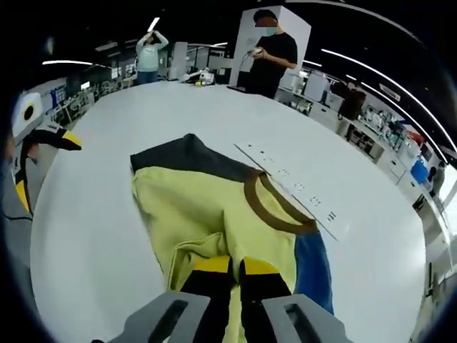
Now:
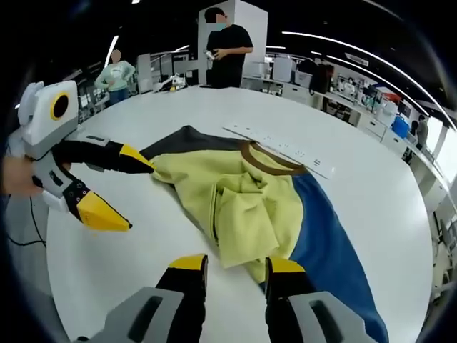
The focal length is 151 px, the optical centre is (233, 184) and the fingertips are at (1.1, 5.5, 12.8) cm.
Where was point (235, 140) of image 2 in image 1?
[243, 166]
